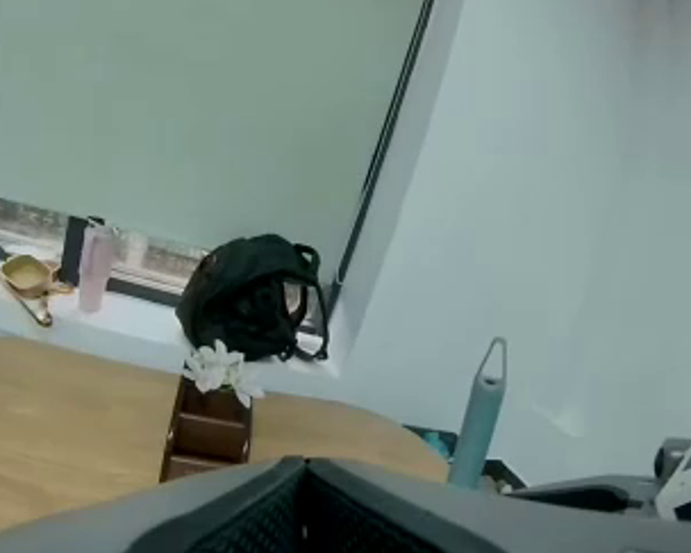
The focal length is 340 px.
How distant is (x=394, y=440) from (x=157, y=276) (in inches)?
38.59

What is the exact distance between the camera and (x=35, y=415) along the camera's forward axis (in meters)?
0.333

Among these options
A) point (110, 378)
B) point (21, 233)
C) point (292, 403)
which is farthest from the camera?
point (21, 233)

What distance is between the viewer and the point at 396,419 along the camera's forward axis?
3.759ft

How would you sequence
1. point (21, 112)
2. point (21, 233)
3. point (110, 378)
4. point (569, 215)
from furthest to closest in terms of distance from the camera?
point (569, 215), point (21, 233), point (21, 112), point (110, 378)

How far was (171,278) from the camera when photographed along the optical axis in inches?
45.81

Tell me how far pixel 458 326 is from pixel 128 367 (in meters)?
0.984

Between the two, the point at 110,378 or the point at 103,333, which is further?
the point at 103,333

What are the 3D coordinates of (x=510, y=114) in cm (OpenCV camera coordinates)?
(54.8, -52.9, 104.7)

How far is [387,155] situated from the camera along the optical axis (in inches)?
45.73

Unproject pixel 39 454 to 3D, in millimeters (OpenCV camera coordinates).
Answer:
(-362, 213, 285)

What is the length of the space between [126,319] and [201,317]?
27.1 centimetres

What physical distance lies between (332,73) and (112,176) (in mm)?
770

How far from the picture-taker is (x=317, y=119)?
1.065 meters

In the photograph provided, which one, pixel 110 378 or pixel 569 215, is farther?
pixel 569 215

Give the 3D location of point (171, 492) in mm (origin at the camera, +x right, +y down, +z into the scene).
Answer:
(-45, 58, 74)

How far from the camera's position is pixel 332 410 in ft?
2.271

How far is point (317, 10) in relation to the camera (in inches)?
38.41

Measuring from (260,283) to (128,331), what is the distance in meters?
0.395

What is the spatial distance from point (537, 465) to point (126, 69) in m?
2.158

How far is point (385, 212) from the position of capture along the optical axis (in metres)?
1.072

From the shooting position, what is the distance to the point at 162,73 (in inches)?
33.77

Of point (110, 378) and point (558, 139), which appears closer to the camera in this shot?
point (110, 378)
